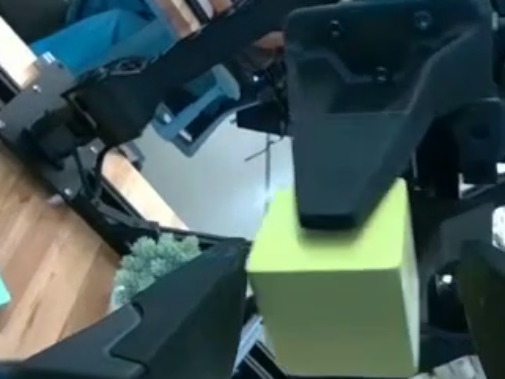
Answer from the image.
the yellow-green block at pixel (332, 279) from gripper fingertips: 1.7 cm
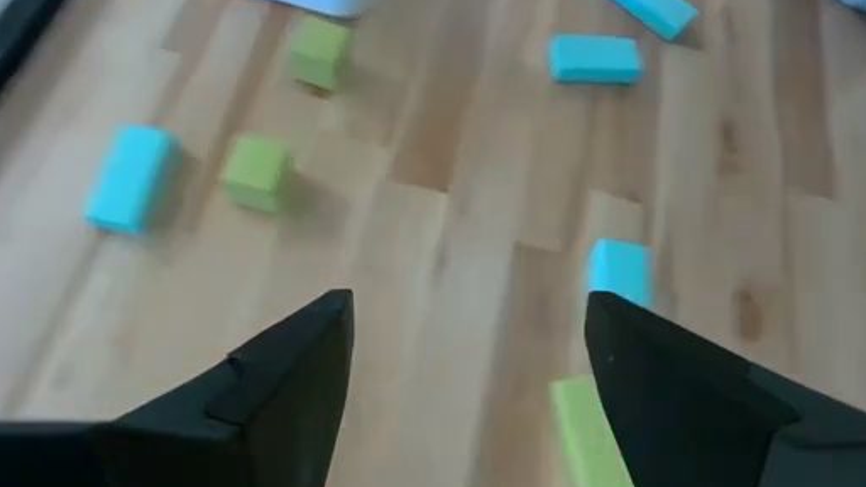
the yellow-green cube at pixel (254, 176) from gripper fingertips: 21.3 cm
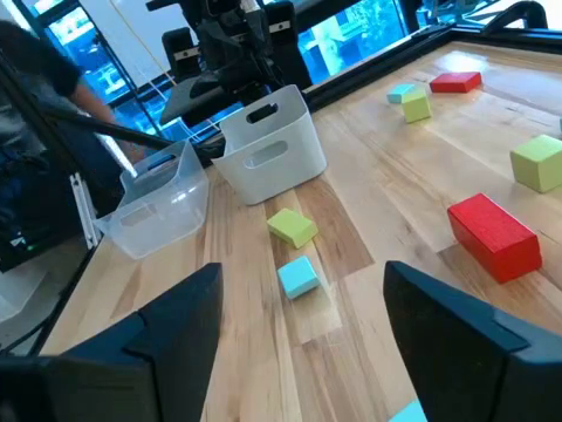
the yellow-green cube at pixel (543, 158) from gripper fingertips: 27.4 cm
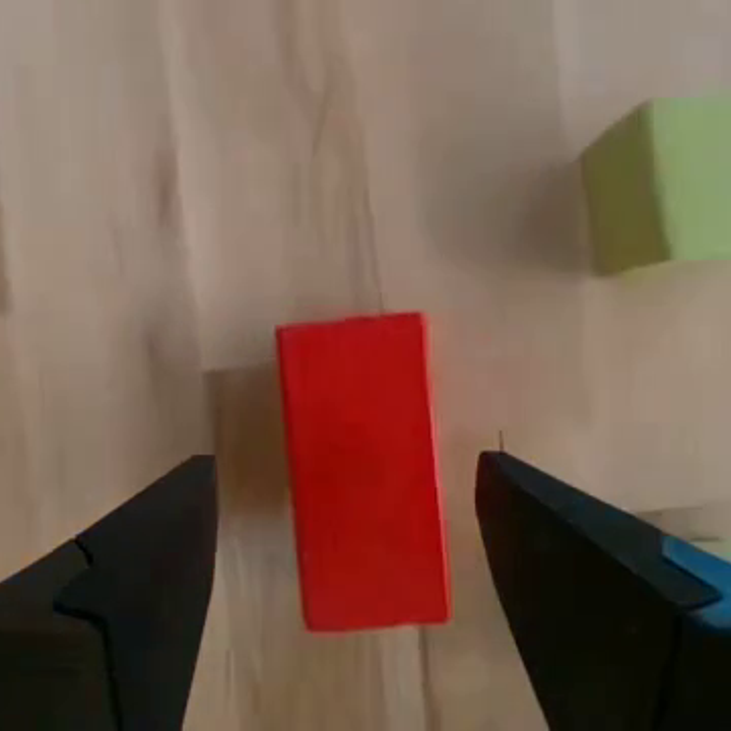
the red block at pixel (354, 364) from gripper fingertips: 2.7 cm
